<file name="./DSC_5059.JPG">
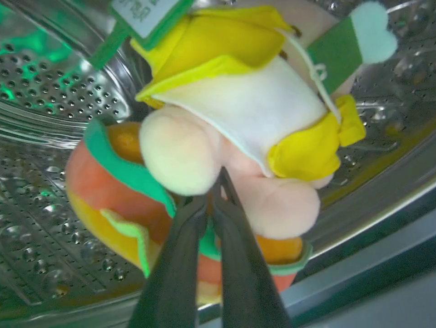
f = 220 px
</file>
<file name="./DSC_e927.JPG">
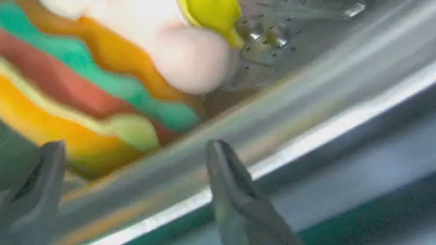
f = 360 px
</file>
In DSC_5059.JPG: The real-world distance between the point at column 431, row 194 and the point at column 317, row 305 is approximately 0.092 m.
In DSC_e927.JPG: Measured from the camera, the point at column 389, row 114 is 0.111 m away.
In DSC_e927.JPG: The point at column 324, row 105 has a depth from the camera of 0.122 m.
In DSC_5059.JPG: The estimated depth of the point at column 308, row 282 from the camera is 0.146 m.
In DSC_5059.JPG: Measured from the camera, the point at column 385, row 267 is 0.127 m away.
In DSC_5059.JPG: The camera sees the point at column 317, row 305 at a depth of 0.139 m.
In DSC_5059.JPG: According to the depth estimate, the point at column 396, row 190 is 0.136 m from the camera.
